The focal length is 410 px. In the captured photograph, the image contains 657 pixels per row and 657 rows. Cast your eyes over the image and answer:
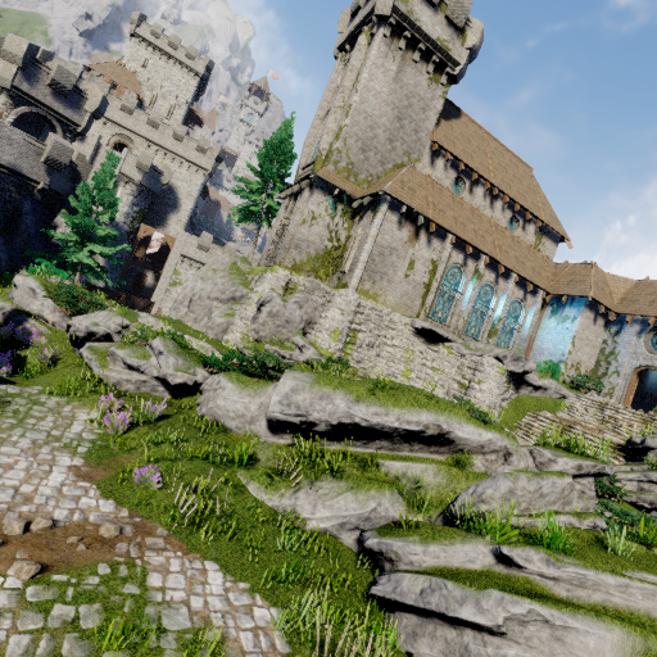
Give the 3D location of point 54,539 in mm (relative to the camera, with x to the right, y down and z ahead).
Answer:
(-4297, 3314, 6829)

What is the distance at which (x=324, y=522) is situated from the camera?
9802 mm

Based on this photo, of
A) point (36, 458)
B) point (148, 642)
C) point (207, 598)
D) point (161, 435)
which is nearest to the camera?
point (148, 642)

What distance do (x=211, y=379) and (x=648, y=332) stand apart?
26.6 m

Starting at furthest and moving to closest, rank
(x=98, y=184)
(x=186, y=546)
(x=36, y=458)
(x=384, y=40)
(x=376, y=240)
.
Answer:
(x=98, y=184) → (x=384, y=40) → (x=376, y=240) → (x=36, y=458) → (x=186, y=546)

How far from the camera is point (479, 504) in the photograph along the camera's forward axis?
880cm

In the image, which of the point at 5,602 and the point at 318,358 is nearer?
the point at 5,602

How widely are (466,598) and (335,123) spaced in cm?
2518

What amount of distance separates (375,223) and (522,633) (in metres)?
19.3

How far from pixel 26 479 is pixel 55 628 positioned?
374 cm

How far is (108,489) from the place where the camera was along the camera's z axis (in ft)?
28.6

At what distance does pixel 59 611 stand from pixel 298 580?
12.8 feet

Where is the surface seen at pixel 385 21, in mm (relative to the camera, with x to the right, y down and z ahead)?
(3499, -18671, 24256)

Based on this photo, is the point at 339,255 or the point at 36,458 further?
the point at 339,255

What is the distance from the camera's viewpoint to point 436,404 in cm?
1185

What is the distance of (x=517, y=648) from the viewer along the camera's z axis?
20.0 feet

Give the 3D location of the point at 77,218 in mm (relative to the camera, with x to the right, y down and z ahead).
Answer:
(-16165, -7158, 27404)

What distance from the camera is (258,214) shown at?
3437 cm

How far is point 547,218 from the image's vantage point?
3165 centimetres

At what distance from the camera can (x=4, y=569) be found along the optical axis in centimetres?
594

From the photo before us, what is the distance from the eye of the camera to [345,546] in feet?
32.1

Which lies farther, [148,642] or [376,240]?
[376,240]

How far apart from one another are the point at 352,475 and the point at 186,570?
183 inches
